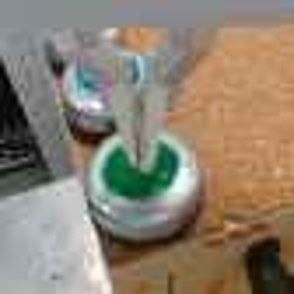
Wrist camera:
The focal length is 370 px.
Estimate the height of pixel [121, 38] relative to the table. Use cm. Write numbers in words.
three centimetres
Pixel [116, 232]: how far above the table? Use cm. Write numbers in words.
two centimetres
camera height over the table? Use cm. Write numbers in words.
twenty-one centimetres
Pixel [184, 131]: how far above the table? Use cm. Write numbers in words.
zero centimetres
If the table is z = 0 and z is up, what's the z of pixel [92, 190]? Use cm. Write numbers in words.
four centimetres
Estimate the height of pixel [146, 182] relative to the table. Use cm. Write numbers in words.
four centimetres
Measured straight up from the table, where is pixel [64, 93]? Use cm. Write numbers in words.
four centimetres
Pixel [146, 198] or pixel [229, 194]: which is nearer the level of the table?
pixel [229, 194]
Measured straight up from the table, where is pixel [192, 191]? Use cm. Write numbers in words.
three centimetres
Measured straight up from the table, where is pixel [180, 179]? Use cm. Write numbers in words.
four centimetres
